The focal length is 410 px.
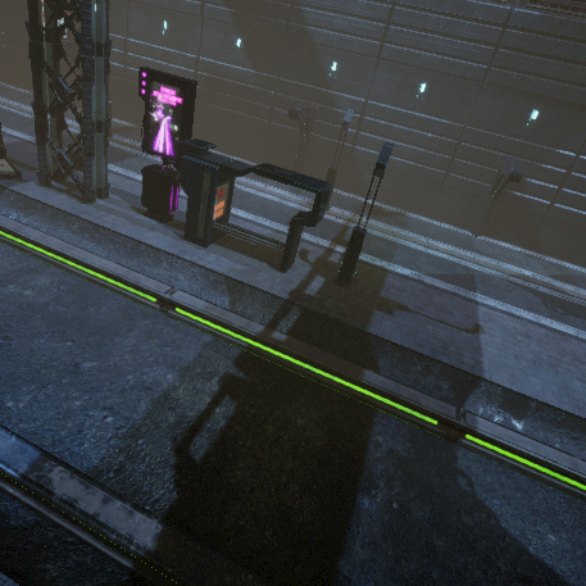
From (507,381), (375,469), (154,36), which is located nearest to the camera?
(375,469)

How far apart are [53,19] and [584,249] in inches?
1152

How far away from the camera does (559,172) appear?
22.5 meters

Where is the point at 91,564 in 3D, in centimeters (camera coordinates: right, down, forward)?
(-370, 492, 802)

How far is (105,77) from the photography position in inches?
618

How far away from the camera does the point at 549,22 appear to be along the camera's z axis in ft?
64.2

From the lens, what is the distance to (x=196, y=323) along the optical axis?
14.1 metres

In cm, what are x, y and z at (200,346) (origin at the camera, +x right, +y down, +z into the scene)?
(-300, 167, 1350)

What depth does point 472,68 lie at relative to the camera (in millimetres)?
21527

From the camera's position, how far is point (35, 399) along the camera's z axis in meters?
10.6

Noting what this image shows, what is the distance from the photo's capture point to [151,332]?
13534 mm

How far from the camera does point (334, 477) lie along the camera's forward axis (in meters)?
10.7

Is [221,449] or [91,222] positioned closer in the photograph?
[221,449]

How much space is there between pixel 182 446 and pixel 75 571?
316 cm

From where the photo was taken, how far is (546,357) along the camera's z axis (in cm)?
1545

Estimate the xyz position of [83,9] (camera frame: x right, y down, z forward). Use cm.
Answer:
(-752, -1022, 1363)

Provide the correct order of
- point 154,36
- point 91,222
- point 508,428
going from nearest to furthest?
1. point 508,428
2. point 91,222
3. point 154,36

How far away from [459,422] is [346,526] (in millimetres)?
4560

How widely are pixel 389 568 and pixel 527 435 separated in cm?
656

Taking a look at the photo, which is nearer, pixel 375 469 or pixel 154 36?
pixel 375 469

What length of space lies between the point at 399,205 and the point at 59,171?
19525 millimetres

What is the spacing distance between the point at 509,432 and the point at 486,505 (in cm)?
229

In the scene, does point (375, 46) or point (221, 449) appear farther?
point (375, 46)
